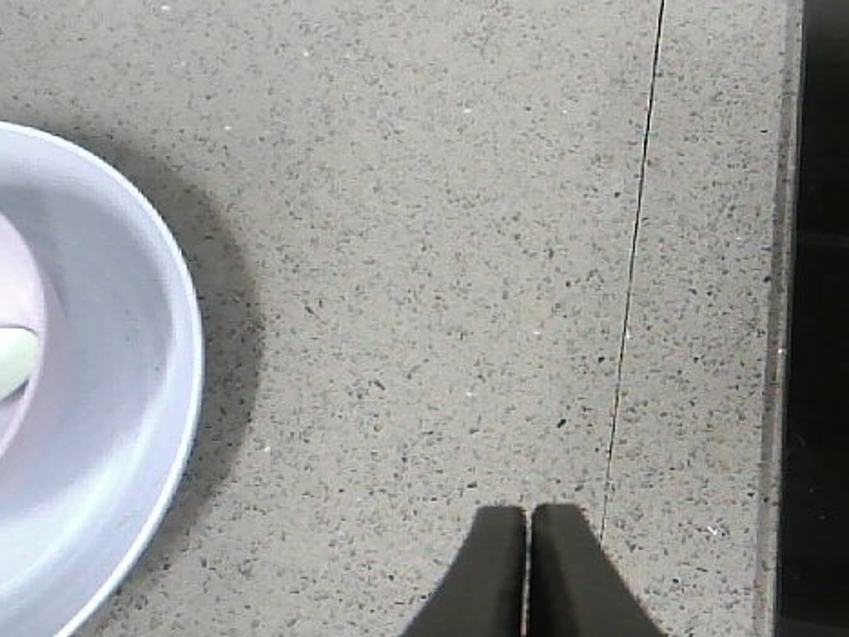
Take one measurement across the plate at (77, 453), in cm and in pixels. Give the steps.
Actual size: about 17.4 cm
Edge pixels: (77, 147), (77, 627)
Size in pixels = 627 - 147 = 480 px
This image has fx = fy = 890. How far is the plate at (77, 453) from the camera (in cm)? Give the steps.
Distance = focal length * actual size / size in pixels = 890 * 17.4 / 480 = 32.3 cm
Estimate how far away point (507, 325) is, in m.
0.34
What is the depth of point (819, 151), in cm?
36.2
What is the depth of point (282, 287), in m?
0.35
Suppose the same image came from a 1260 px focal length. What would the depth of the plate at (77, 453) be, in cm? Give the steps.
Distance = focal length * actual size / size in pixels = 1260 * 17.4 / 480 = 45.7 cm
